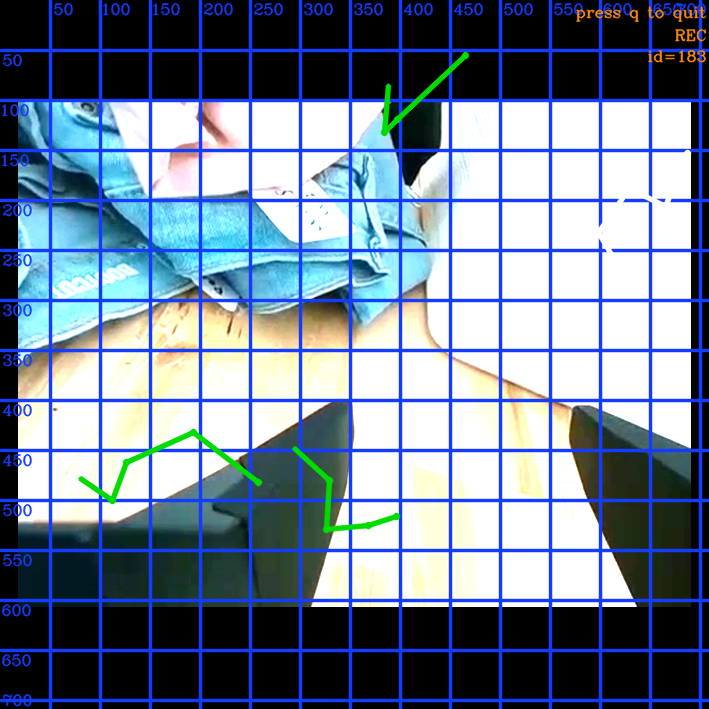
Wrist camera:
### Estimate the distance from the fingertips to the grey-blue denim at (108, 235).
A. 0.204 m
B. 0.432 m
A. 0.204 m

